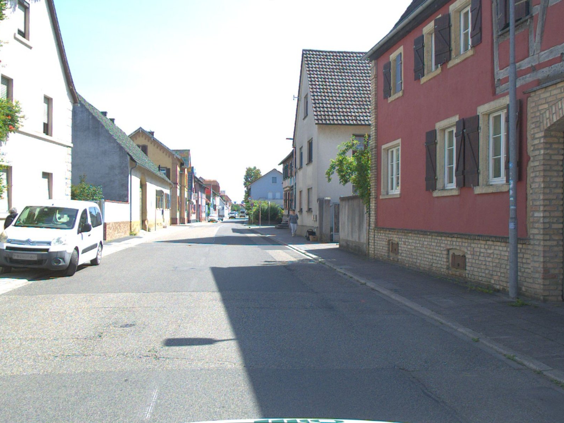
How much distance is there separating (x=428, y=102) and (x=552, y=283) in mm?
6239

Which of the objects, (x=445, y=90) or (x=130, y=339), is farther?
(x=445, y=90)

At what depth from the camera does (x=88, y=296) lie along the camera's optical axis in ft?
33.8

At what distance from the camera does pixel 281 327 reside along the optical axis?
7642 millimetres

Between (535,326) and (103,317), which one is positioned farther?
(103,317)

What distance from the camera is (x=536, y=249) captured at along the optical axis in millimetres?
9518

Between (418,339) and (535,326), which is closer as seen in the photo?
(418,339)

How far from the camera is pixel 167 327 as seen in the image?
7.46 m

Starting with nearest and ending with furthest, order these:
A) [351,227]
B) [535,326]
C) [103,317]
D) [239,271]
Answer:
[535,326]
[103,317]
[239,271]
[351,227]

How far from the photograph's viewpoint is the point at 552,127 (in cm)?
918

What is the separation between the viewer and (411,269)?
48.7ft

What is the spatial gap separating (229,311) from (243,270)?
6.24 meters

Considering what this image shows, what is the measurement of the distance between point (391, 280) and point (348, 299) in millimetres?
2648

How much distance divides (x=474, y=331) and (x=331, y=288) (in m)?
4.47

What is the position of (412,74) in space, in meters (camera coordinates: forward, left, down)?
(15.35, -3.51, -3.50)

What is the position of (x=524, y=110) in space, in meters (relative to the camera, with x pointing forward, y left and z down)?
(10.06, -4.25, -1.69)

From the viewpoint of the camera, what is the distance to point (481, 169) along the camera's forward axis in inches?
456

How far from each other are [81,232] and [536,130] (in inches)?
415

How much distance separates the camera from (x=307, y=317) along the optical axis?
840cm

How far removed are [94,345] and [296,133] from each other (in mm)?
32657

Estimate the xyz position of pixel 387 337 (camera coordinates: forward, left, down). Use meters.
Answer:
(7.13, -1.32, 1.50)

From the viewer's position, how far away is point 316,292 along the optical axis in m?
11.1

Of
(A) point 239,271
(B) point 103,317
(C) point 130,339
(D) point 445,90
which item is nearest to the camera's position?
(C) point 130,339
